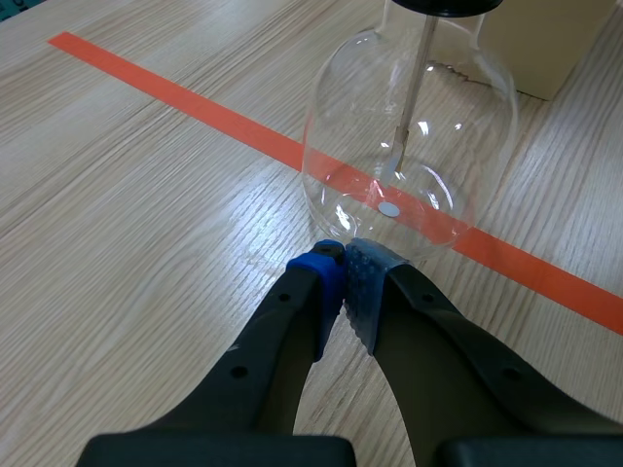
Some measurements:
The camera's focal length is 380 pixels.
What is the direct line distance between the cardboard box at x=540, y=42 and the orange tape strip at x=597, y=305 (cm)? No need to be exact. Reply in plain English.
Looks like 17 centimeters.
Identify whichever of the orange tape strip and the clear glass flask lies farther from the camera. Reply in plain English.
It's the clear glass flask.
